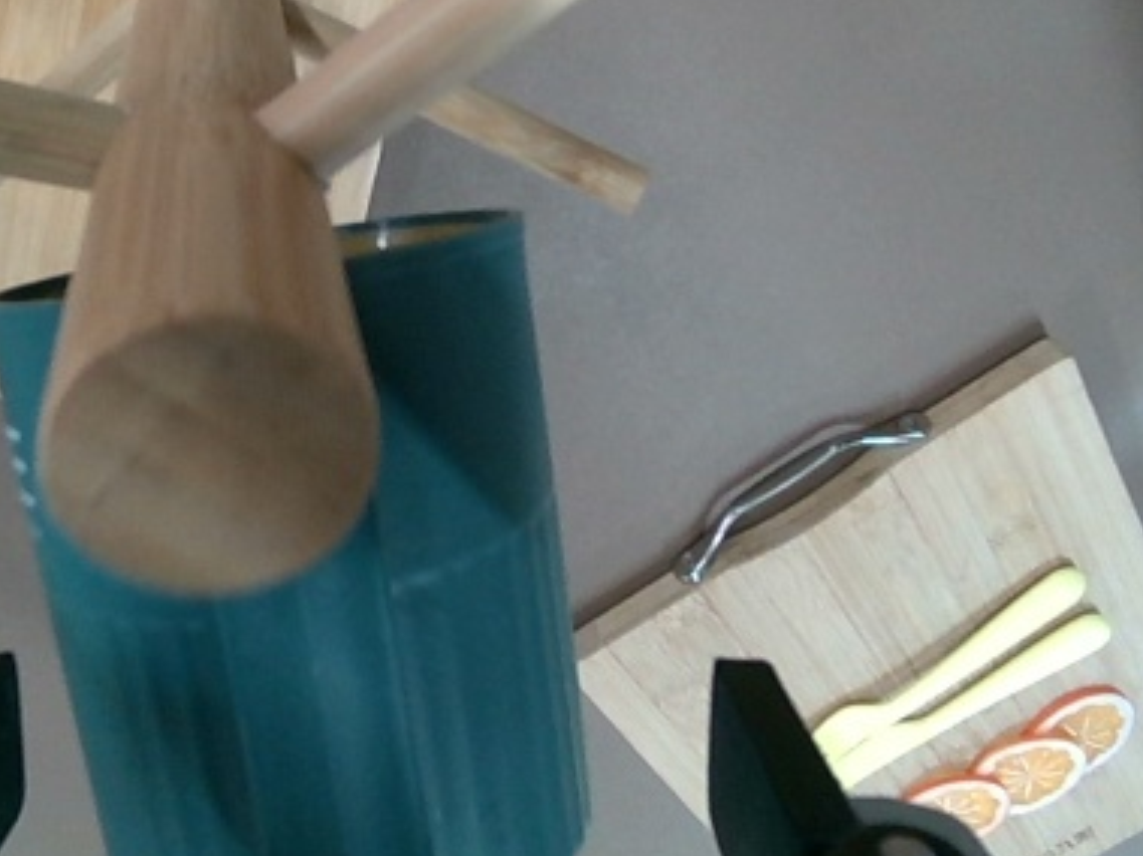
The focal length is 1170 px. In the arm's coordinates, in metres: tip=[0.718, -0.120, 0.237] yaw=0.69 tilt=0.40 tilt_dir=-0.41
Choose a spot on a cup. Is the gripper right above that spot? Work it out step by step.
Cup: pixel (324, 755)
Where the gripper would land: (364, 725)
Error right in the image: about -0.008 m
Error up in the image: about 0.027 m, ignoring height (the point only appears below the landing spot because of the viewpoint)
Image right, in the arm's axes = (cos(yaw), sin(yaw)) = (cos(0.69), sin(0.69)) = (0.771, 0.637)
Image up, in the arm's axes = (-sin(yaw), cos(yaw)) = (-0.637, 0.771)
Move = error right * image right + error up * image up = -0.008 * (0.771, 0.637) + 0.027 * (-0.637, 0.771) = (-0.023, 0.016) m
Target = tip + move = (0.718, -0.120) + (-0.023, 0.016) = (0.695, -0.104) m
Length of the move = sqrt((-0.023)^2 + 0.016^2) = 0.028 m
Lined up (within 0.02 m)? 0.028 >= 0.02, so no
